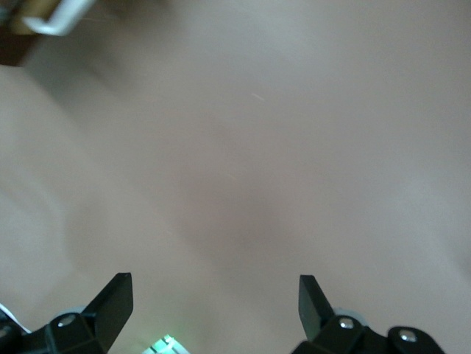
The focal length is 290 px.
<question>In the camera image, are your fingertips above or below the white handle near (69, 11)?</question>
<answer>In the camera image, the fingertips are below the white handle near (69, 11).</answer>
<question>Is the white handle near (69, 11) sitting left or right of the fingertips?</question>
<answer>Left for the white handle near (69, 11).</answer>
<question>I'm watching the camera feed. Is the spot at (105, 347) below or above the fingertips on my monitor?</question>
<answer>The spot at (105, 347) appears below the fingertips in the image.</answer>
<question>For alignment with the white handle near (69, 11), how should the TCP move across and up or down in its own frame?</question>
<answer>Go 0.194 meters to the left and 0.242 meters up.</answer>
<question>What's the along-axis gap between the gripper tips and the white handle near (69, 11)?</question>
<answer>0.216 meters or so.</answer>
